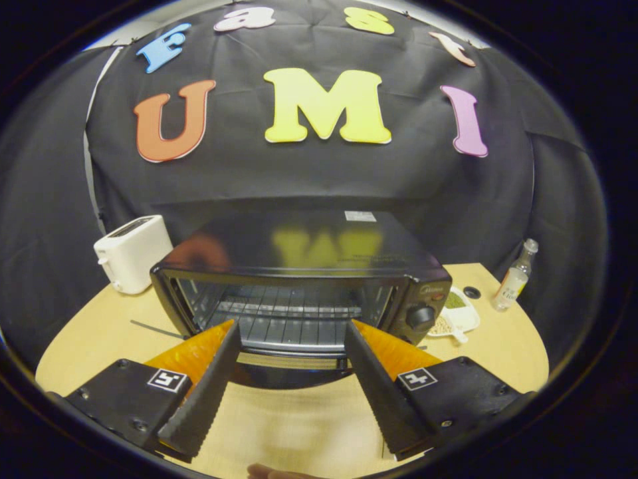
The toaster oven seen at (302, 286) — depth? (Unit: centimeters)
~19.3 cm
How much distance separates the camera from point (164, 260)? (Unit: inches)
~7.9 in
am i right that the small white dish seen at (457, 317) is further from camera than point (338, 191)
No
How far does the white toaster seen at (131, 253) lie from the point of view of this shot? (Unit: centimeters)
~35.1 cm
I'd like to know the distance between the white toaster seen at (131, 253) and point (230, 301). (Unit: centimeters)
~29.1 cm
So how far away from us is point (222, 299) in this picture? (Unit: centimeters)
~33.1 cm
